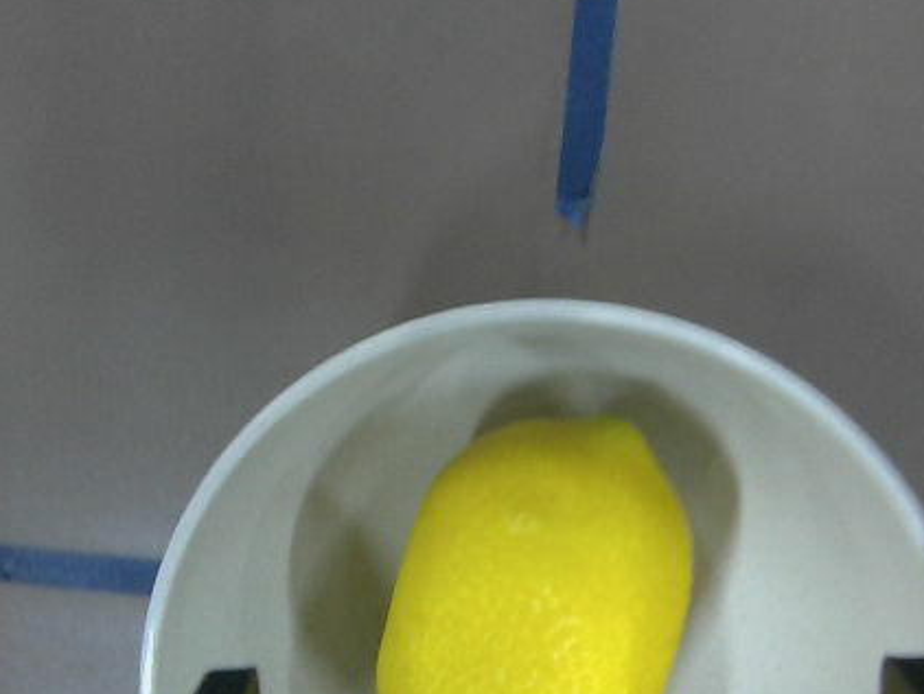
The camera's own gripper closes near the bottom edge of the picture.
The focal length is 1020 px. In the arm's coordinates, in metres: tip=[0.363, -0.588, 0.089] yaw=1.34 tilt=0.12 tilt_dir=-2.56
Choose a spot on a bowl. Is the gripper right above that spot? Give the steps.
Bowl: pixel (822, 574)
Going straight down, the gripper lands at: (566, 619)
Error right in the image ≈ 0.053 m
Error up in the image ≈ 0.001 m
Image right, in the arm's axes = (cos(yaw), sin(yaw)) = (cos(1.34), sin(1.34)) = (0.229, 0.973)
Image up, in the arm's axes = (-sin(yaw), cos(yaw)) = (-0.973, 0.229)
Move = error right × image right + error up × image up = 0.053 × (0.229, 0.973) + 0.001 × (-0.973, 0.229) = (0.011, 0.052) m
New position = tip + move = (0.363, -0.588) + (0.011, 0.052) = (0.374, -0.536) m
Distance to move = √(0.011² + 0.052²) = 0.053 m
Lined up (within 0.02 m)? 0.053 ≥ 0.02, so no
